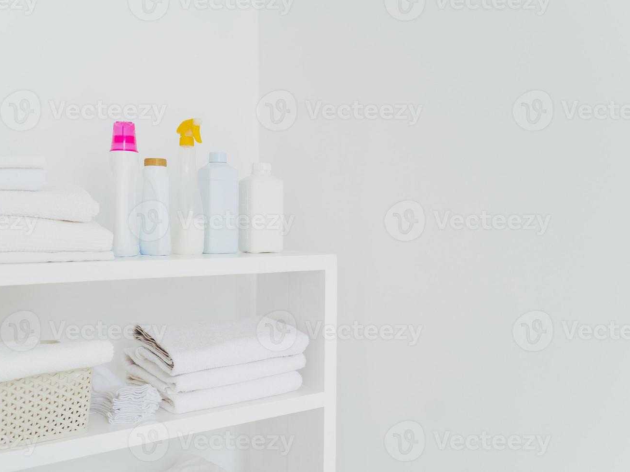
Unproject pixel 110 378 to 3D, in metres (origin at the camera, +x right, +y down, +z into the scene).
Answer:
(-0.38, 0.26, 1.05)

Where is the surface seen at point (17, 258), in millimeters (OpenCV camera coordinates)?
(-428, 33, 812)

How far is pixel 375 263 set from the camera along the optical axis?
118 centimetres

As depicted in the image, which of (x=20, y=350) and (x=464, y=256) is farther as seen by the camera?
(x=464, y=256)

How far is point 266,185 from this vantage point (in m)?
1.11

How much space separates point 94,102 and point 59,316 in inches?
17.7

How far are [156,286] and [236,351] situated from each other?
15.0 inches

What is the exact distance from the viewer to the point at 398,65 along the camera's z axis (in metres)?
1.15

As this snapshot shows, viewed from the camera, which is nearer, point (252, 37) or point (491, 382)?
point (491, 382)

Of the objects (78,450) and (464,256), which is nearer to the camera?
(78,450)

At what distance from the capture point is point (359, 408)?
1212 millimetres

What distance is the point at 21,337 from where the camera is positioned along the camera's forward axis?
1108mm

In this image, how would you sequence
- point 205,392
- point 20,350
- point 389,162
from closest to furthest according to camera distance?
point 20,350, point 205,392, point 389,162

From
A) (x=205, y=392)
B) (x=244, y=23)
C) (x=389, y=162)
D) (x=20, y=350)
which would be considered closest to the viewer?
(x=20, y=350)

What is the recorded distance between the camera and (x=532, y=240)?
934mm

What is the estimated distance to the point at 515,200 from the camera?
0.95 meters

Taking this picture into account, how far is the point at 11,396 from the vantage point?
2.64 ft

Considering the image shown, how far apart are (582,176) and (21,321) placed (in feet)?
3.43

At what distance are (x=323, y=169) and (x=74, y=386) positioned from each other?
702mm

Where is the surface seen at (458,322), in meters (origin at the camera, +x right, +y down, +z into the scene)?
(0.26, 0.16, 1.04)

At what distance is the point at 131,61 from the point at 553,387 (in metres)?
1.05

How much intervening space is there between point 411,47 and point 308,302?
542 mm

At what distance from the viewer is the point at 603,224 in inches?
33.8
